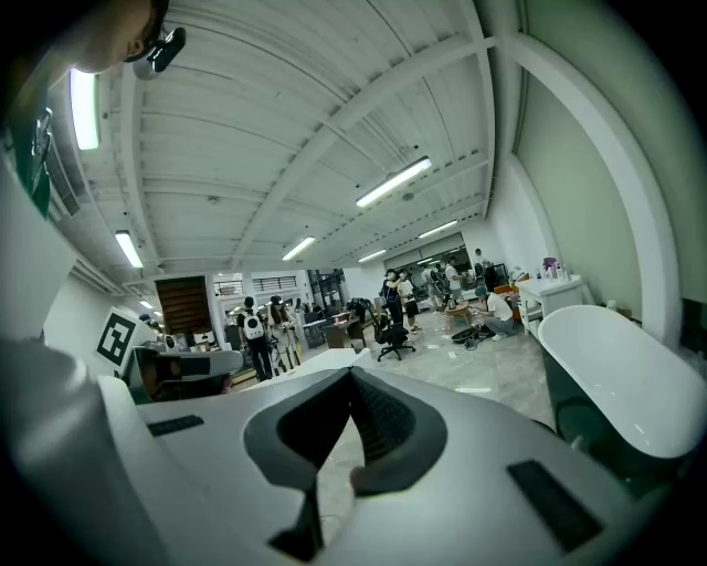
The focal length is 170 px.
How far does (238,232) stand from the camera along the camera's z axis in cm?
268.1

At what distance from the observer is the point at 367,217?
326.3 centimetres

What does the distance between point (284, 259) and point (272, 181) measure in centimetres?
207.2

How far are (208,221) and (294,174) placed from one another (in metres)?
1.681

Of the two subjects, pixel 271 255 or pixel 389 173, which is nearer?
pixel 389 173

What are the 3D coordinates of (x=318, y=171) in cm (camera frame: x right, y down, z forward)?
(-44.9, -149.9, 188.3)

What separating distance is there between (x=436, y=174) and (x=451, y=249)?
2.672 m

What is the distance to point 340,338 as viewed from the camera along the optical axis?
3350 mm

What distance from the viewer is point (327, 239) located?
402.7cm

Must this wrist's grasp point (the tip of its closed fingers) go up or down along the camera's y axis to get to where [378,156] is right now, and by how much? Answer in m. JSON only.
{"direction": "up", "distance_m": 1.750}

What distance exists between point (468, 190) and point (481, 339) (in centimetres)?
324.5

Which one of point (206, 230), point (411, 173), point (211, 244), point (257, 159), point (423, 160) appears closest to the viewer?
point (257, 159)

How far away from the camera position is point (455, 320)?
349.6cm

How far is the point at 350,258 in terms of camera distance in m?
4.558

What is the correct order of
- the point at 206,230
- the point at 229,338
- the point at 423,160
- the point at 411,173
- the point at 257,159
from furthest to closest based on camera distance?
1. the point at 229,338
2. the point at 206,230
3. the point at 411,173
4. the point at 423,160
5. the point at 257,159

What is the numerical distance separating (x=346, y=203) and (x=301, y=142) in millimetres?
1529

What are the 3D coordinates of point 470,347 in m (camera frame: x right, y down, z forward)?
(1.744, 0.893, 2.135)

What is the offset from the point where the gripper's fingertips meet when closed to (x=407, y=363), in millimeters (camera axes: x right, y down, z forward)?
(827, 1100, 2273)

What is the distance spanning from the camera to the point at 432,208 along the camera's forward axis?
149.03 inches

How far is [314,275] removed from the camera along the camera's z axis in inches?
190.39

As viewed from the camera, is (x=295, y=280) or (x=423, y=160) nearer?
(x=423, y=160)

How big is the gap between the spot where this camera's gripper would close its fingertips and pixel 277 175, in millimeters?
2368

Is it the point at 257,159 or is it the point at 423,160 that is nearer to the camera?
the point at 257,159

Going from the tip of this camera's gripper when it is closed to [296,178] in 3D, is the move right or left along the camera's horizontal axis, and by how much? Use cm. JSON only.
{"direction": "left", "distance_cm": 64.2}

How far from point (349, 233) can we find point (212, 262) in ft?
11.207

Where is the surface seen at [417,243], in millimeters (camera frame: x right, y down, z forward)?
(1859, -1297, 4641)

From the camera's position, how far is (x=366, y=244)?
4438 millimetres
